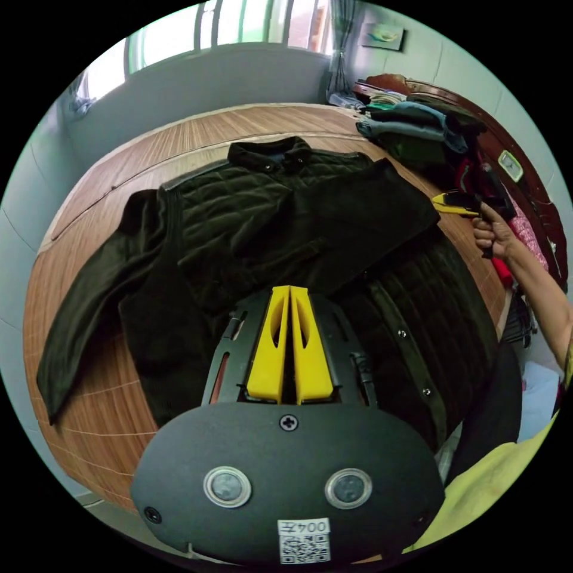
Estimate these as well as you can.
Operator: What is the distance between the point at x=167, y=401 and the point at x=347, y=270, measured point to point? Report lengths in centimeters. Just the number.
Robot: 27.6
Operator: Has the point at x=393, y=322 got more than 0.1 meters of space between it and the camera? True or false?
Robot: True
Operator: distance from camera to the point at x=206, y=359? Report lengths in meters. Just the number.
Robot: 0.162
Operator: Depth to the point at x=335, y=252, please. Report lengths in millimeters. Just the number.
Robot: 224
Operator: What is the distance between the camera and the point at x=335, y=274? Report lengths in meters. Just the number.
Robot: 0.212
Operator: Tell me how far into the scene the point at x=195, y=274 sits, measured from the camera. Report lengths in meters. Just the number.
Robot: 0.197
